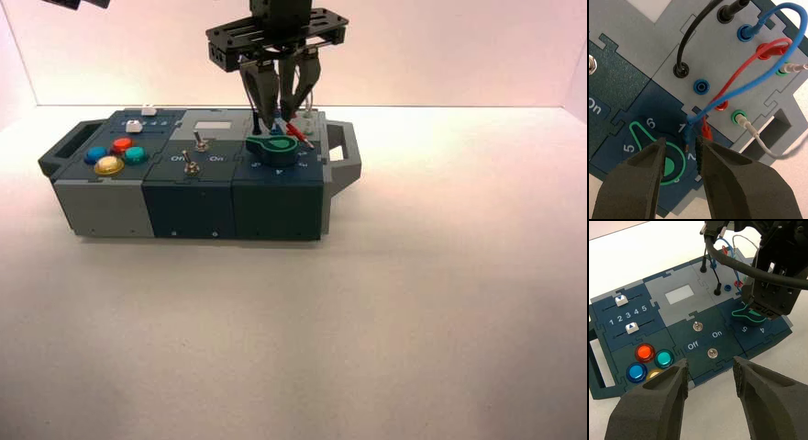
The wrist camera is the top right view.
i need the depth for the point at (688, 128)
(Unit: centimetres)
18
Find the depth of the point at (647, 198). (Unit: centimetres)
7
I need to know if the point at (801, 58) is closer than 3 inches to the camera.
No
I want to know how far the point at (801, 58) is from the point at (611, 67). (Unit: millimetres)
163
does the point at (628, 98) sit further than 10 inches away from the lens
No
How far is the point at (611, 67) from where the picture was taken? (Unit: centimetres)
15
